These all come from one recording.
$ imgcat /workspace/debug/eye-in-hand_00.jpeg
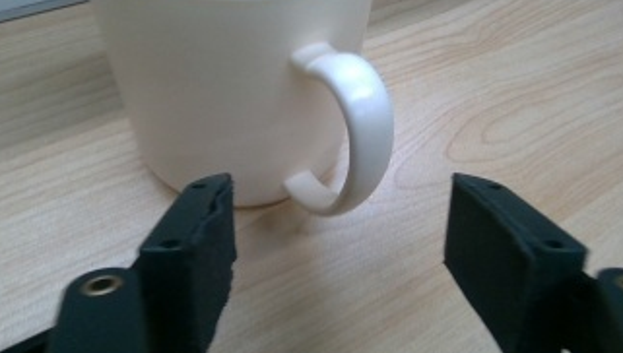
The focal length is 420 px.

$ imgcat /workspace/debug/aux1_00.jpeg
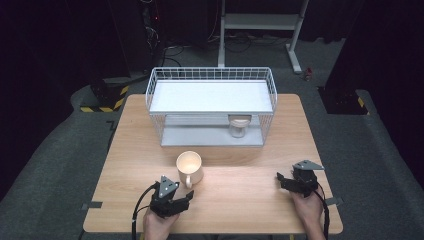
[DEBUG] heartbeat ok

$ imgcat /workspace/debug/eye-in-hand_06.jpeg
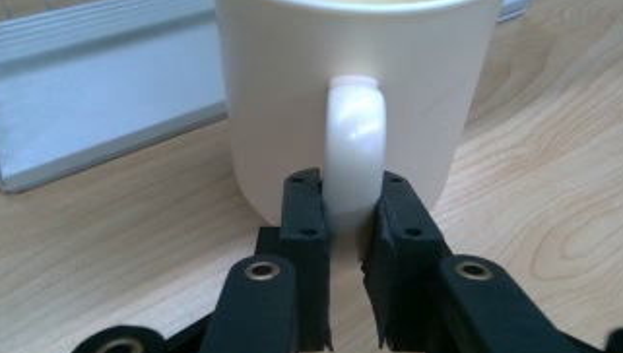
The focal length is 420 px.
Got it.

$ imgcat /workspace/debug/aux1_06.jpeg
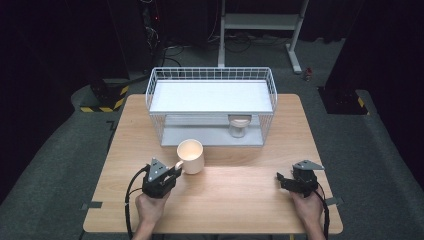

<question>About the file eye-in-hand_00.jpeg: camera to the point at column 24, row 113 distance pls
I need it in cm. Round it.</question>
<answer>About 17 centimetres</answer>
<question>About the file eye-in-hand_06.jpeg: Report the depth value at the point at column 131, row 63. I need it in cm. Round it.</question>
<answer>About 26 centimetres</answer>
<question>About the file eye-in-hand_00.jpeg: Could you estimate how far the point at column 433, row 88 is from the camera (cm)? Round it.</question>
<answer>About 21 centimetres</answer>
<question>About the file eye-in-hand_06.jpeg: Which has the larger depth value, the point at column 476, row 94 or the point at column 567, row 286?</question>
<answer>The point at column 476, row 94</answer>
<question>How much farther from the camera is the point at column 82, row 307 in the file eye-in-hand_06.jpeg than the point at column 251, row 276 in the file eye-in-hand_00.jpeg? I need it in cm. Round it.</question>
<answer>3 centimetres</answer>
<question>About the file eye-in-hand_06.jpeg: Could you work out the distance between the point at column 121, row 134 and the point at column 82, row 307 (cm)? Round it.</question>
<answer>About 9 centimetres</answer>
